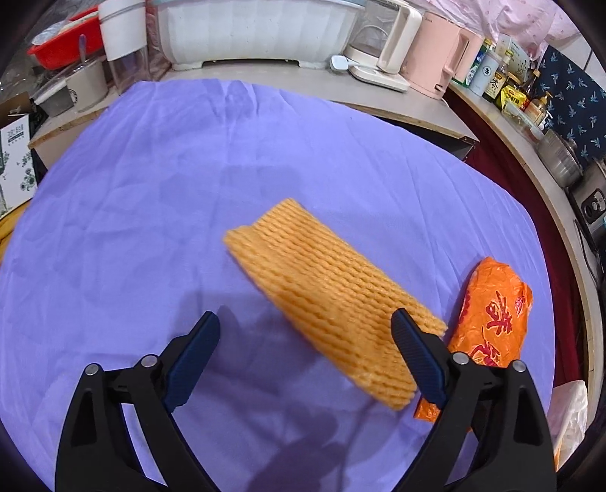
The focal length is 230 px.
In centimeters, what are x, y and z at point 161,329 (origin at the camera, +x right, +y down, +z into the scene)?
(-7.9, 4.6, 10.6)

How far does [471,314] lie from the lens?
130 millimetres

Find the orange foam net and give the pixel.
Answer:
(329, 298)

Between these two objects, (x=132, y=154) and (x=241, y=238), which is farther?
(x=132, y=154)

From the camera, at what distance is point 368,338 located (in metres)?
0.116

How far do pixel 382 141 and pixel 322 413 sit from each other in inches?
9.60

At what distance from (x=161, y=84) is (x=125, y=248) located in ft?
0.846

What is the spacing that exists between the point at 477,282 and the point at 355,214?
115 mm

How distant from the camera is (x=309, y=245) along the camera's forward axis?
0.447ft

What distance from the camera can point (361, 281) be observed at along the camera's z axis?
0.133 m

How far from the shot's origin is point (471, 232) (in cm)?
19.1

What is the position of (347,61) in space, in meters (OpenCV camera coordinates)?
(0.089, -0.376, 0.361)

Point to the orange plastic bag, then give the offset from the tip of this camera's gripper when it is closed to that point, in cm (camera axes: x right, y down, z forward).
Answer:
(492, 314), offset (13.9, 1.5, -0.6)

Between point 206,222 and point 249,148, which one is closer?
point 206,222

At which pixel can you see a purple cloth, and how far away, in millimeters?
(151,197), 141 millimeters

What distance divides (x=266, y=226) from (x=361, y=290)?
6.6 cm

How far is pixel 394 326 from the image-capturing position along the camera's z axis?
0.352ft

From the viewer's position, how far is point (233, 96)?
0.683ft

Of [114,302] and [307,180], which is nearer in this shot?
[114,302]

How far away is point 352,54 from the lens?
1.245 ft
